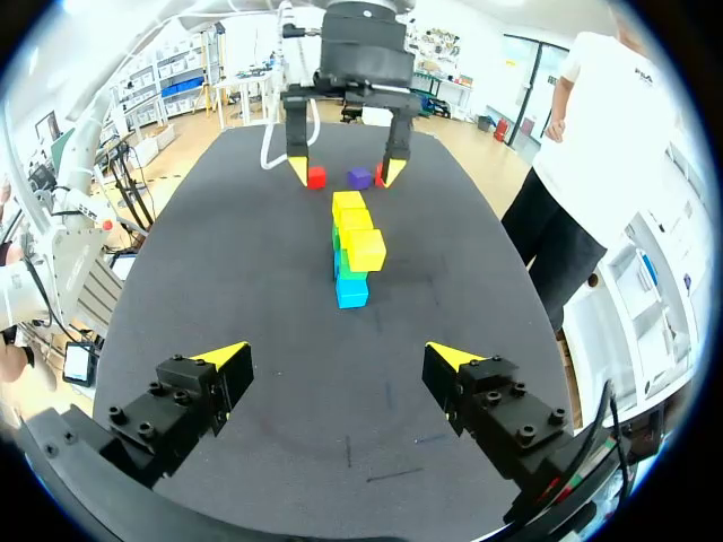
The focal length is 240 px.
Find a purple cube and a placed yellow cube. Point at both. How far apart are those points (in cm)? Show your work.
Purple cube: at (359, 177), depth ≈ 40.0 cm
Placed yellow cube: at (353, 219), depth ≈ 24.0 cm
Offset across the image ≈ 10.6 cm
Depth offset = 40.0 - 24.0 = 16.0 cm
Distance = √(offset across the image² + depth offset²) = √(10.6² + 16.0²) = 19.2 cm
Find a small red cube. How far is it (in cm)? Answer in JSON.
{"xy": [318, 174], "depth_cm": 39.8}
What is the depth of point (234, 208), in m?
0.369
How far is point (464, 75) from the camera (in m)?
2.895
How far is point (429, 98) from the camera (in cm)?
310.5
